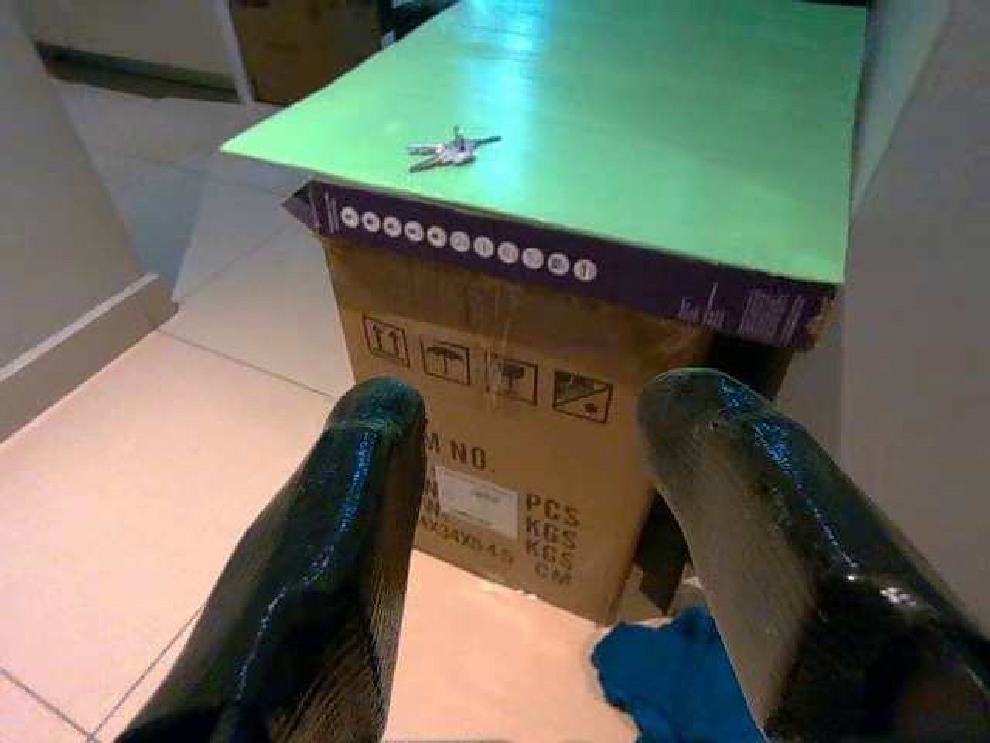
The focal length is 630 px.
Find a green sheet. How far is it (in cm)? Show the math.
Pixel: (682, 127)
Edges: (345, 77), (849, 146)
Span in the image = √((849 - 345)² + (146 - 77)²) = 509 px
Physical span ≈ 43.5 cm
Depth = focal length × physical span / span in the image = 630 × 43.5 / 509 = 53.8 cm
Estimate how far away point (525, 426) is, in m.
0.56
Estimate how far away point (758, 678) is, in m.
0.07
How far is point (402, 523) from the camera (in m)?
0.08
